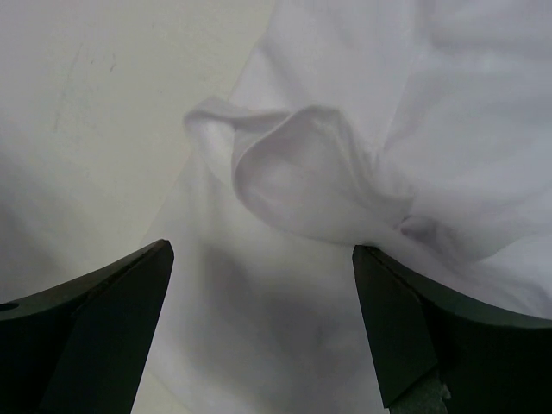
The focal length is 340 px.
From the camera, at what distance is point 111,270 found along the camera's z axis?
0.340 ft

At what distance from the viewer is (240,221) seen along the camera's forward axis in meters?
0.202

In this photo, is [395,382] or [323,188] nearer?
[395,382]

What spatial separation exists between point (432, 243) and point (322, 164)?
6.8 cm

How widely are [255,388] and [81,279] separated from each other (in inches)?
5.68

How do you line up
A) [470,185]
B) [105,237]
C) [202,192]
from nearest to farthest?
[470,185] < [202,192] < [105,237]

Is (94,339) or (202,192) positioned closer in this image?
(94,339)

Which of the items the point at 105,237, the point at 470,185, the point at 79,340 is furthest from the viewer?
the point at 105,237

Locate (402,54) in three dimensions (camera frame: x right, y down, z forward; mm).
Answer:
(65, -81, 171)

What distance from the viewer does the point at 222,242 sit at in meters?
0.206

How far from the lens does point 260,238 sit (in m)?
0.198

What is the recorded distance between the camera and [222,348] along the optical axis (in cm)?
20.9

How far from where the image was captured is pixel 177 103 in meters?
0.211

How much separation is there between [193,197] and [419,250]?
13.3 centimetres

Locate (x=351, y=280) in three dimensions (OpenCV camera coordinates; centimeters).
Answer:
(4.1, 3.7, 18.4)

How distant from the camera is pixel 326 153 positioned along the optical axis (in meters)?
0.178

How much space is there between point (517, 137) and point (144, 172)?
21.0 cm

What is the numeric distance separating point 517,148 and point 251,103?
138 millimetres

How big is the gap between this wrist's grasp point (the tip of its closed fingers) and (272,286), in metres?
0.055

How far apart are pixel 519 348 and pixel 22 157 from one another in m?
0.309

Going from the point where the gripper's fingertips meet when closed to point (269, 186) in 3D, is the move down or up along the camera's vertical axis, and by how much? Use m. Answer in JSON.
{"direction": "up", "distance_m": 0.031}

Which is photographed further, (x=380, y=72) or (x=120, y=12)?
(x=120, y=12)

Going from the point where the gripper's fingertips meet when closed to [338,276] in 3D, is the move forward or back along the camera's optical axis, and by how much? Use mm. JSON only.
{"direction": "forward", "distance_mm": 37}

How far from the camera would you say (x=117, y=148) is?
0.225m

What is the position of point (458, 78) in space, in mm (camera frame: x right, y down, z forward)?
(90, -66, 164)

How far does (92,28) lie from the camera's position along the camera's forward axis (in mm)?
227

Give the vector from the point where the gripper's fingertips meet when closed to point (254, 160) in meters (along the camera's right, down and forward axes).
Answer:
(-0.006, -0.045, 0.040)
